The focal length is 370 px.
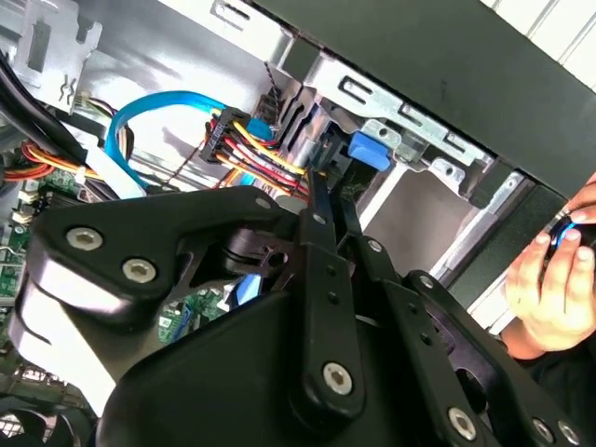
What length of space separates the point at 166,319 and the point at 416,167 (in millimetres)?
301

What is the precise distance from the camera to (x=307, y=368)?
0.06 meters

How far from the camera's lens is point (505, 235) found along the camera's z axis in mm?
159

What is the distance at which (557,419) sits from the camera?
0.08 meters

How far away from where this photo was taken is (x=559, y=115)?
0.14 metres

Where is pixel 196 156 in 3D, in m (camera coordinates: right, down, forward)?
(-0.085, -0.054, 0.310)

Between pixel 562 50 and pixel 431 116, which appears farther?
pixel 562 50

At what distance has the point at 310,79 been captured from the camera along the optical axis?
126 mm

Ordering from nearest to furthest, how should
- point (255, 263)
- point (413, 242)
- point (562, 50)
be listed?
point (255, 263), point (413, 242), point (562, 50)

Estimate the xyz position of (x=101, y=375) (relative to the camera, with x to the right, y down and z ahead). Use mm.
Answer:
(-34, 27, 64)

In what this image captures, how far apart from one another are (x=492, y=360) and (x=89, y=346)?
91 millimetres

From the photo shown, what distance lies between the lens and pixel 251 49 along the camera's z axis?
4.68 inches

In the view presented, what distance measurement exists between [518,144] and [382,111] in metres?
0.06

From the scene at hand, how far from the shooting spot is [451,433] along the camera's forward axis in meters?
0.06

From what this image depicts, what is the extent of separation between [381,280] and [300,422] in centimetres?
5.1

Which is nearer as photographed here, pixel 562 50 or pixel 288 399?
pixel 288 399

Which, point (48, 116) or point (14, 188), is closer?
point (48, 116)

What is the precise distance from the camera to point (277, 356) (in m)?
0.07

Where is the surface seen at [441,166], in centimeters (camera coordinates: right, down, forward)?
(6.2, -2.4, 15.7)

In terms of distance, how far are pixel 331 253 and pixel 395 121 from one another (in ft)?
0.21

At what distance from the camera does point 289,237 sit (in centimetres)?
11.2

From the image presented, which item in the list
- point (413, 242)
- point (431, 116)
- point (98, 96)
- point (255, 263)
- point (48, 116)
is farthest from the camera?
point (98, 96)

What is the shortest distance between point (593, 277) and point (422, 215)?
0.24 metres
